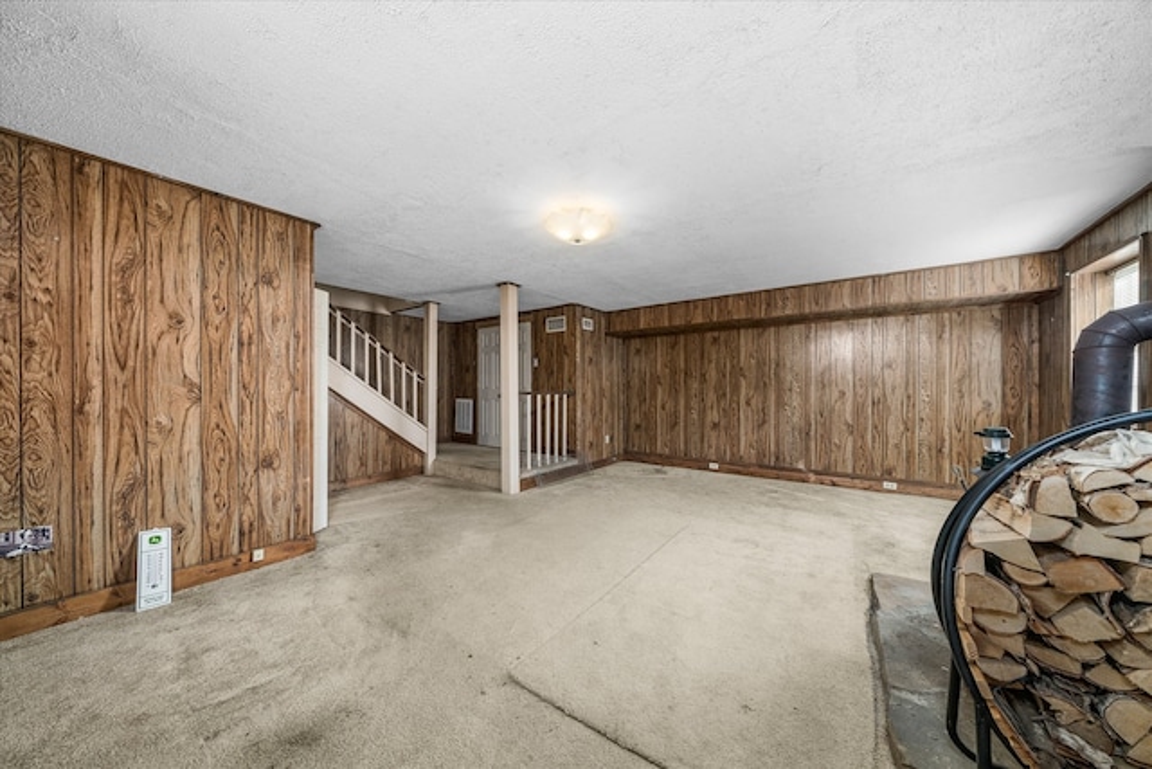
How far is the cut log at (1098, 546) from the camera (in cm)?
101.5
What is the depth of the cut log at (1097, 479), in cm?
102.8
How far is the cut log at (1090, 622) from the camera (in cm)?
103.1
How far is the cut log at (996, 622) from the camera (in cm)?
111.0
